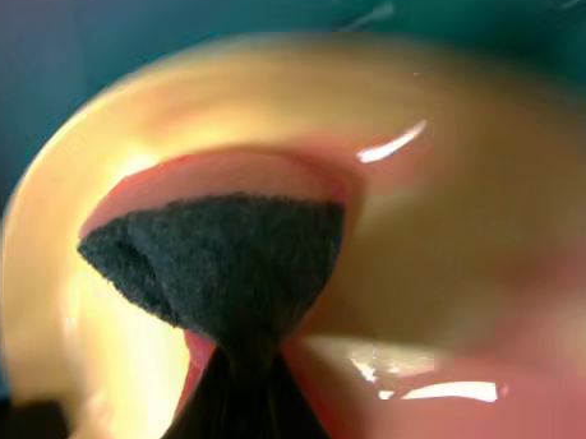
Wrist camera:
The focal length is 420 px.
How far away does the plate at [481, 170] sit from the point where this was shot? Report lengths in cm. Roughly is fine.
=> 9cm
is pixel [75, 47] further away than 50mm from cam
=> yes
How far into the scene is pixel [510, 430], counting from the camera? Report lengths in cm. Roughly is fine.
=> 10cm
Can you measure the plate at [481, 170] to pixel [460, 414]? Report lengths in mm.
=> 60mm
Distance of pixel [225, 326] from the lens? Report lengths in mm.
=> 84mm
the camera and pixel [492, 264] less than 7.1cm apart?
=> no
